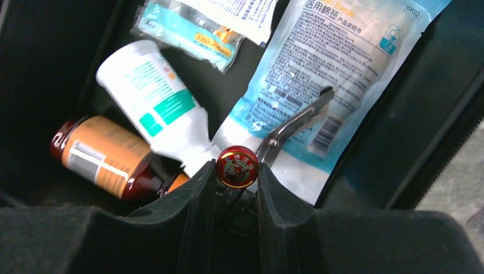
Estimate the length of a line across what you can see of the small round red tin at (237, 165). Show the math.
Actual span ~ 2.6 cm
Opposite edges: (237, 145), (237, 189)
Apparent span = 189 - 145 = 44 px
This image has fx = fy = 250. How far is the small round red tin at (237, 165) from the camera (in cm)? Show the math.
Distance from the camera = focal length * actual span / apparent span = 250 * 2.6 / 44 = 14.8 cm
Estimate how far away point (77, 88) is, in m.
0.185
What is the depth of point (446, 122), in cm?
11.6
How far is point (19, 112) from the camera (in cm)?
14.8
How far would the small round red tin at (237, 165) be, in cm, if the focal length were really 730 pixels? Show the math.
Distance from the camera = focal length * actual span / apparent span = 730 * 2.6 / 44 = 43.1 cm
